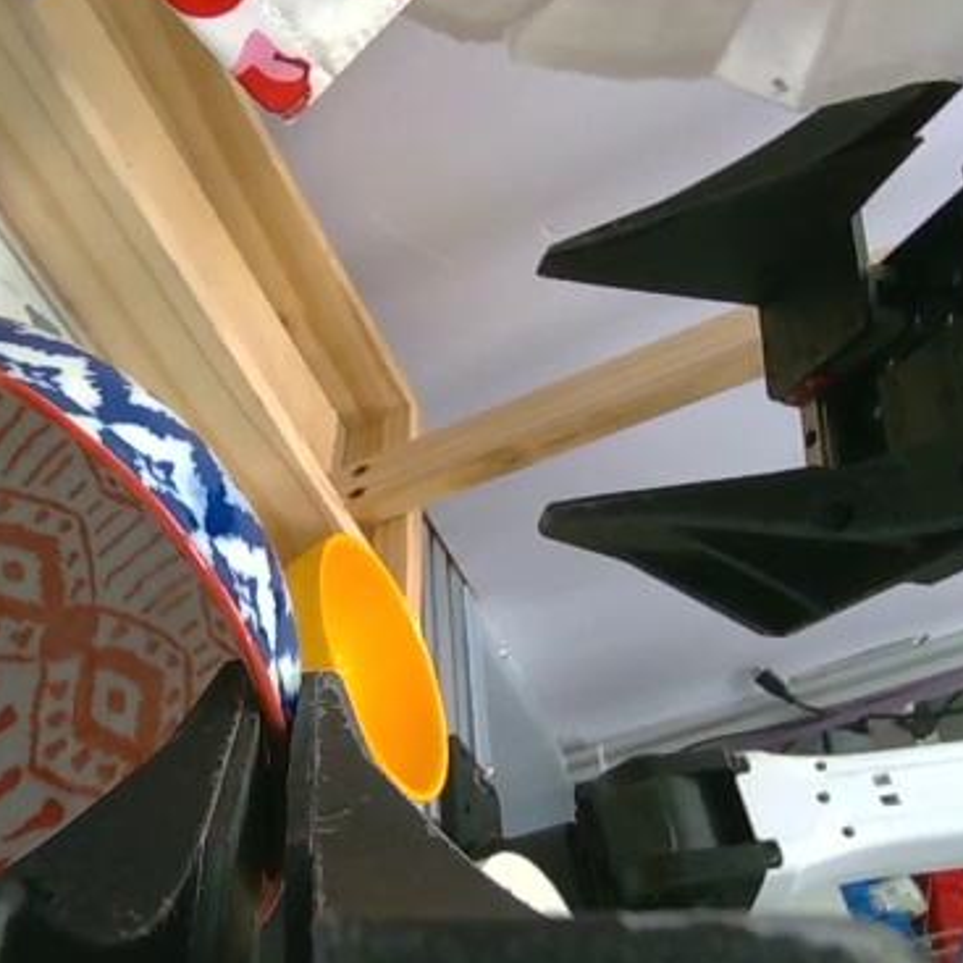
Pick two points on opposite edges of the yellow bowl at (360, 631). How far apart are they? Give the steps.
Actual size ≈ 11.1 cm
Edges: (315, 547), (432, 799)
Size in pixels = √((432 − 315)² + (799 − 547)²) = 278 px
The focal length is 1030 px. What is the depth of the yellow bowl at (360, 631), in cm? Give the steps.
Depth = focal length × actual size ÷ size in pixels = 1030 × 11.1 ÷ 278 = 41.1 cm
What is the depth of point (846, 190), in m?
0.29
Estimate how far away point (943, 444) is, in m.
0.23
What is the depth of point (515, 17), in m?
0.31
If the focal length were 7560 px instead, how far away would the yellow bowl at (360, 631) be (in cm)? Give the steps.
Depth = focal length × actual size ÷ size in pixels = 7560 × 11.1 ÷ 278 = 301.9 cm
